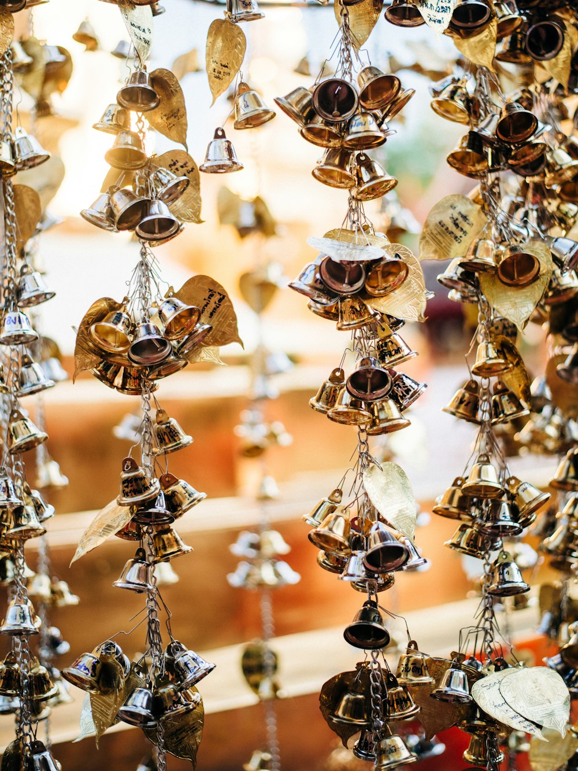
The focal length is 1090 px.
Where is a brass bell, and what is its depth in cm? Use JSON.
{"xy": [136, 484], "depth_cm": 85.2}
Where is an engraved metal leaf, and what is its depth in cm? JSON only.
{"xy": [519, 295], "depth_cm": 92.6}
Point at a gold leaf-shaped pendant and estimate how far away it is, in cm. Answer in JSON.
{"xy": [223, 55], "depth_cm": 90.0}
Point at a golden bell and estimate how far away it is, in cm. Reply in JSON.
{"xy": [371, 179], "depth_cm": 87.6}
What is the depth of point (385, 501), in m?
0.846
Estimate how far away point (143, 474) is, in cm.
85.3
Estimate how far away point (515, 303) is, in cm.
92.3
